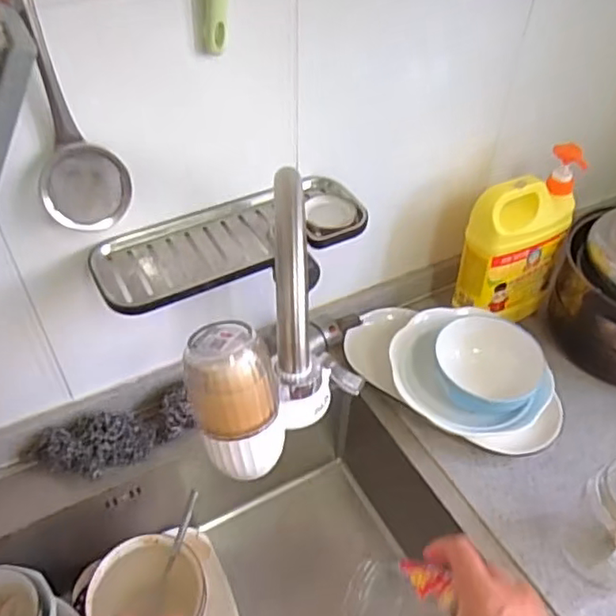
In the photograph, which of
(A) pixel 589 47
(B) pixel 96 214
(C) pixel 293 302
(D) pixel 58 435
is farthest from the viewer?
(A) pixel 589 47

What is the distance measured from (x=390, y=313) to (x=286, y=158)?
10.66 inches

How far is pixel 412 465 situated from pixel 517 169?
41.8 centimetres

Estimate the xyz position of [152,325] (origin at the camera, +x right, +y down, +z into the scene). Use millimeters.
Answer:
(-180, 21, 697)

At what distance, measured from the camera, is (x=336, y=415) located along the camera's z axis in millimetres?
837

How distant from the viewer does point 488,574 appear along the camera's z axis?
1.434ft

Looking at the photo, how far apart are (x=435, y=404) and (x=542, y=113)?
1.318 feet

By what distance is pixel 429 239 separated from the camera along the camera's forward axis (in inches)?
33.26

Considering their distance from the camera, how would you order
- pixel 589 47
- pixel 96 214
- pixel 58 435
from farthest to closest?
pixel 589 47 > pixel 58 435 > pixel 96 214

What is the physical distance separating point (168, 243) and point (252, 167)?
118mm

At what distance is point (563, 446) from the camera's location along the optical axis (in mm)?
717

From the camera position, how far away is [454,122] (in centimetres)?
76.8

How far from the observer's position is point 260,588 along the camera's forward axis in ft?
2.73

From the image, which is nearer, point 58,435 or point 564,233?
point 58,435

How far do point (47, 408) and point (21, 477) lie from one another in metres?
0.09

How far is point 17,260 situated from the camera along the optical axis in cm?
56.4

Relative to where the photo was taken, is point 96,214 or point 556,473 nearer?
point 96,214

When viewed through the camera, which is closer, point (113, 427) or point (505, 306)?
point (113, 427)

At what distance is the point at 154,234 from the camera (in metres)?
0.62

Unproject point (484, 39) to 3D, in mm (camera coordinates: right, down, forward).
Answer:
(208, -316, 711)

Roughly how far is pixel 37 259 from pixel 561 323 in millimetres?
658

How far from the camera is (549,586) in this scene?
609mm

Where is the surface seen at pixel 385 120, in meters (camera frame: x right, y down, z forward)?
(0.097, -0.236, 0.758)
